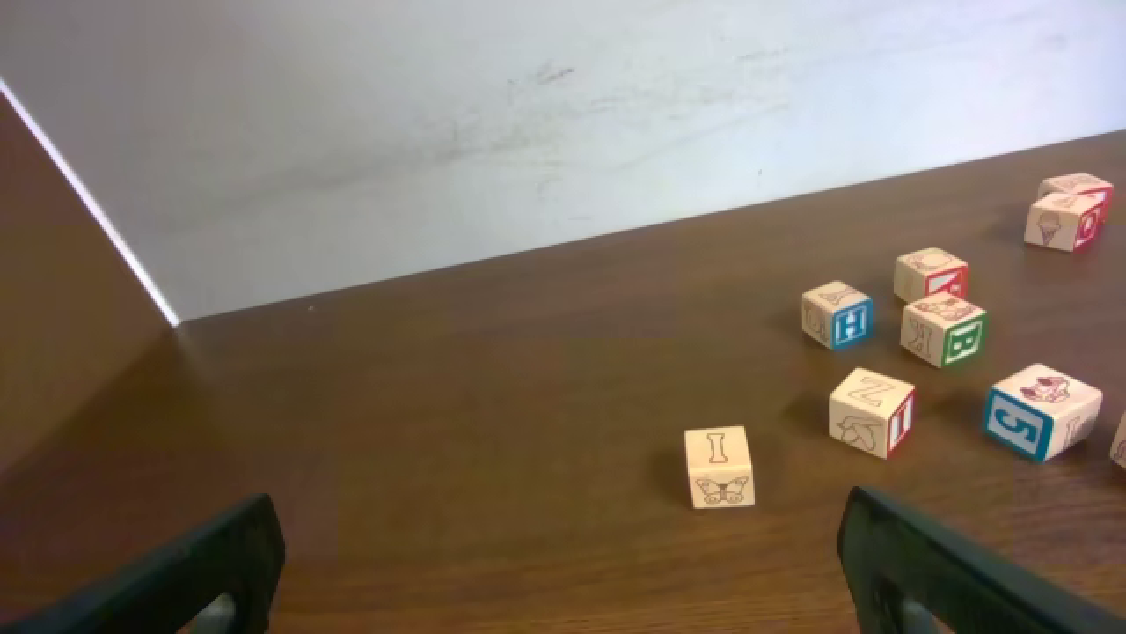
Ranked by vertical place in the image, with rank 1 nearest the top edge, which of the bone-picture block at (722,476) or the plain-topped block at (933,272) has the lower-numbered rank? -> the plain-topped block
Imagine a barrier running down the left edge of the frame. Which would be nearer to it sideways, the bone-picture block at (722,476) or the plain-topped block at (933,272)? -> the bone-picture block
If motion from the bone-picture block at (722,476)'s position to the plain-topped block at (933,272)'s position continued one more equal step, would it end up to the left or right of the plain-topped block at (933,272)? -> right
